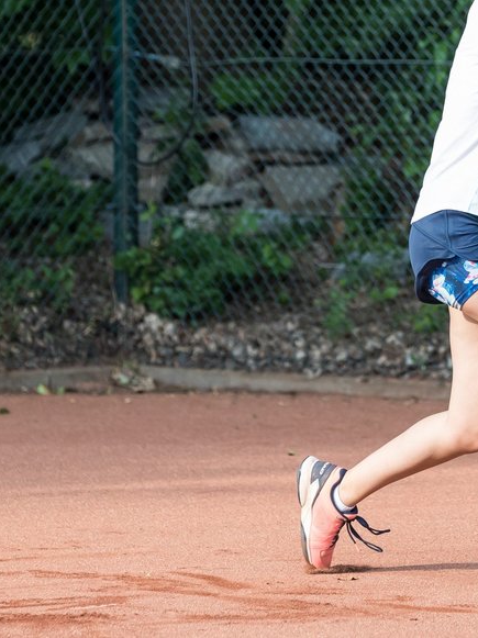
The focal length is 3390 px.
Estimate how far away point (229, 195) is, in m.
17.094
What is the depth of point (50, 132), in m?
17.125
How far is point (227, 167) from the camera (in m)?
17.359
